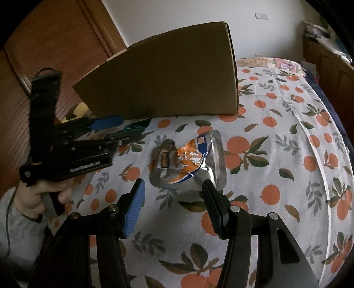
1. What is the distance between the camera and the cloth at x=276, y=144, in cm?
12.7cm
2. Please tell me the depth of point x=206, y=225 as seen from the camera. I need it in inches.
4.2in
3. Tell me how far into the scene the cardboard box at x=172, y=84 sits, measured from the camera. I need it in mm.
165mm
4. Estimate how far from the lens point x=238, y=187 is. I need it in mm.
118mm
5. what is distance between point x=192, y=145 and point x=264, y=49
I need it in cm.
198.9cm
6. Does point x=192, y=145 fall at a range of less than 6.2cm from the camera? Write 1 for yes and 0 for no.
0
